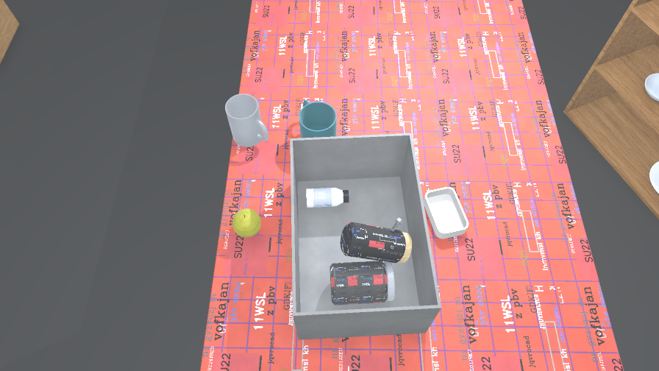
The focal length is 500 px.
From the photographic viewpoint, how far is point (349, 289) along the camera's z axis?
0.981m

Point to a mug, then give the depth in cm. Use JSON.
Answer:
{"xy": [317, 120], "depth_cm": 126.6}

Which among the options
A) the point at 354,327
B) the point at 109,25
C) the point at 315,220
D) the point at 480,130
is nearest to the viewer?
the point at 354,327

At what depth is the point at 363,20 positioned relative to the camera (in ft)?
4.890

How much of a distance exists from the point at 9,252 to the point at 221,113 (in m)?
1.026

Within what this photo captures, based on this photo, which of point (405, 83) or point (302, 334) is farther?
point (405, 83)

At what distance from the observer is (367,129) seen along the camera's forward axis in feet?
4.207

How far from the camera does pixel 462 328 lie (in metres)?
1.020

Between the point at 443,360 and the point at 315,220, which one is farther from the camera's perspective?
the point at 315,220

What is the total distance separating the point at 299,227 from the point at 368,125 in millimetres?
337

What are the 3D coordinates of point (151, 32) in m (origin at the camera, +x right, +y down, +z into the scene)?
(-0.923, -0.797, 2.586)

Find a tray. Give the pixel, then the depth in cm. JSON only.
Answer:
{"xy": [445, 213], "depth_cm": 115.4}

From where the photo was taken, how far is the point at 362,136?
106.0 cm

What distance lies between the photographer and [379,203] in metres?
1.167

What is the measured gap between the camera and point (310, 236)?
44.25 inches

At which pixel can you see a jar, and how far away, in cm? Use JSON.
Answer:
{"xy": [362, 283], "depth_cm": 98.2}

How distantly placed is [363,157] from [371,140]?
68 mm

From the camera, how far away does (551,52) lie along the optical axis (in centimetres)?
250.1

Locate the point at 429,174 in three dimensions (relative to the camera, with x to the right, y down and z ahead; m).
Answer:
(0.243, -0.026, 1.211)

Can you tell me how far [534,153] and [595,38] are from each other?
1.700m
